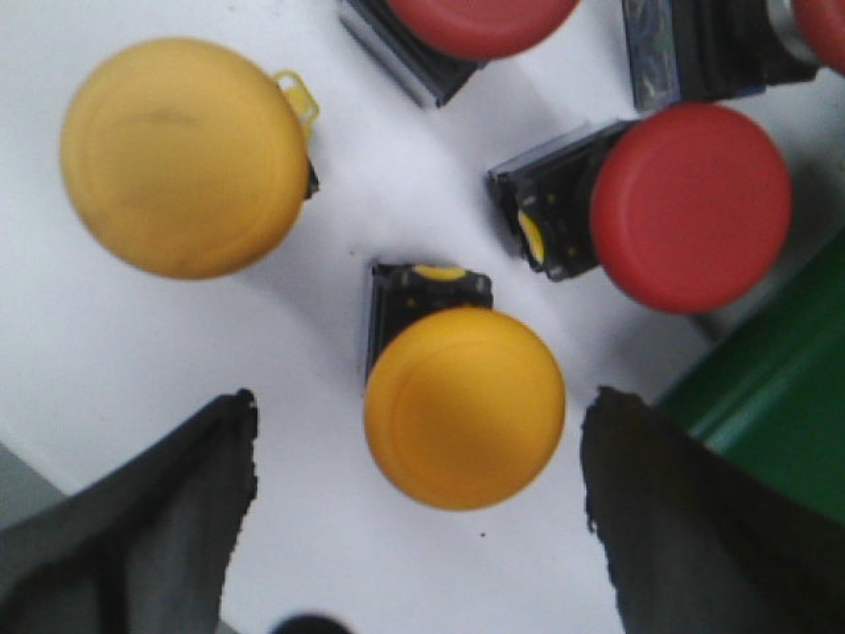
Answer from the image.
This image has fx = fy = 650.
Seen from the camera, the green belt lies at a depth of 13.6 cm.
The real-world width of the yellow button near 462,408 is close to 3.8 cm.
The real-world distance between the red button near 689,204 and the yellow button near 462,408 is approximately 5.5 cm.
